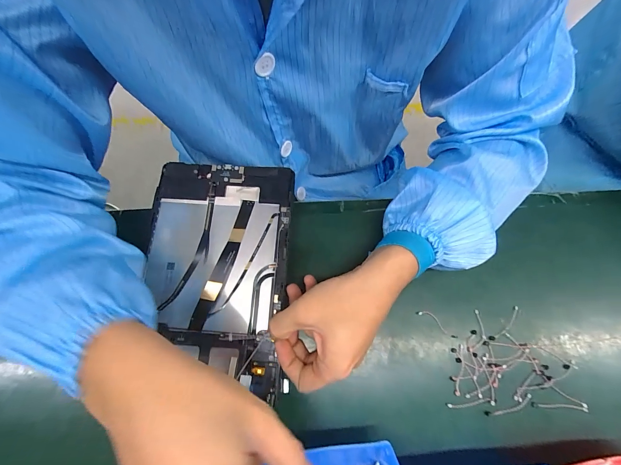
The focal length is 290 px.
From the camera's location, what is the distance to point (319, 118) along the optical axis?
0.305 meters

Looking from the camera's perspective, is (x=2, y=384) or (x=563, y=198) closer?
(x=2, y=384)

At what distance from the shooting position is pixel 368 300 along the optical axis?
0.230 meters

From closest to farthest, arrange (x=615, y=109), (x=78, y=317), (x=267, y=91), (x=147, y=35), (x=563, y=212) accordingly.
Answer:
(x=78, y=317), (x=147, y=35), (x=267, y=91), (x=563, y=212), (x=615, y=109)

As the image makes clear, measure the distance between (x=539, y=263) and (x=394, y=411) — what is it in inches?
8.95

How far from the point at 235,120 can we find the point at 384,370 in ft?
0.991

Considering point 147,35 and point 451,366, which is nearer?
point 147,35

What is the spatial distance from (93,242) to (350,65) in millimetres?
264

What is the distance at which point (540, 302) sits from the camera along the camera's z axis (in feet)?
1.003

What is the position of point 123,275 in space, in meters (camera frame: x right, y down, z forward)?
(-0.129, 0.029, 0.198)

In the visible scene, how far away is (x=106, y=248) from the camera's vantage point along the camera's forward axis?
227mm

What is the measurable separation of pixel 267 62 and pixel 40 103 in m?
0.175

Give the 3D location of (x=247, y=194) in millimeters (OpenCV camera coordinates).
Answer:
(-70, -42, 320)

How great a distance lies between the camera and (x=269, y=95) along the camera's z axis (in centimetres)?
27.8

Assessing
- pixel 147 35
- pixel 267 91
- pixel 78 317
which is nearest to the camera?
pixel 78 317

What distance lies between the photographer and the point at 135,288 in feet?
0.657

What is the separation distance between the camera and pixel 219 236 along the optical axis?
30.8 centimetres

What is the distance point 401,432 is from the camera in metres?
0.272

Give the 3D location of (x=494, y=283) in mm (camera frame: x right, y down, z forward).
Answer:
(198, 55, 311)

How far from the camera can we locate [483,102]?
26.9 cm

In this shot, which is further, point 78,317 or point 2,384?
point 2,384

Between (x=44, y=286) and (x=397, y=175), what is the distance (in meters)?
0.463

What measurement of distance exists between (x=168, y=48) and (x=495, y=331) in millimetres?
403
